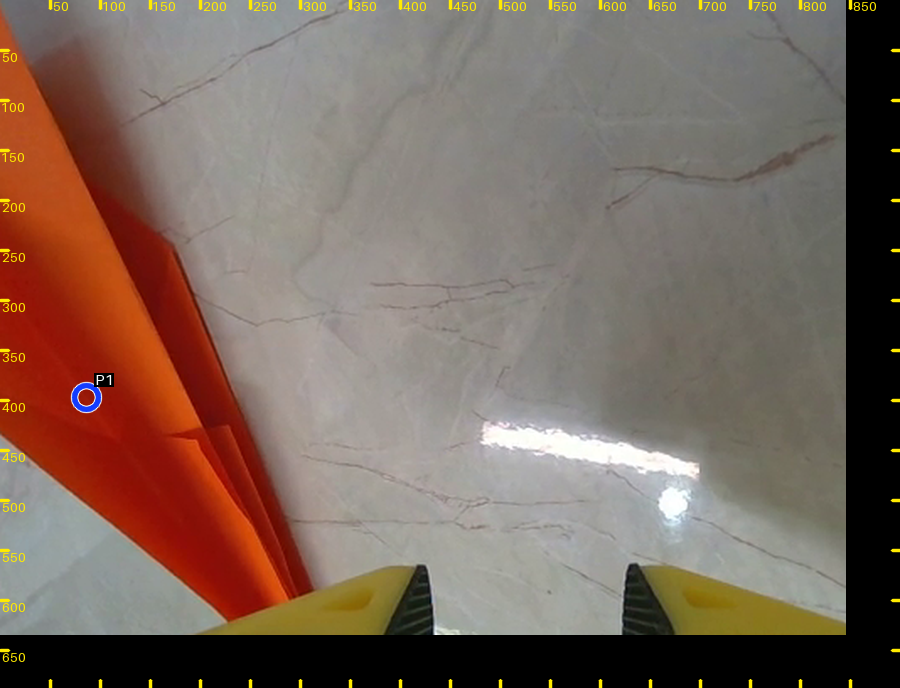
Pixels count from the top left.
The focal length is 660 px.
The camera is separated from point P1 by 160 mm.
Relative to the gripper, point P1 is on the left.
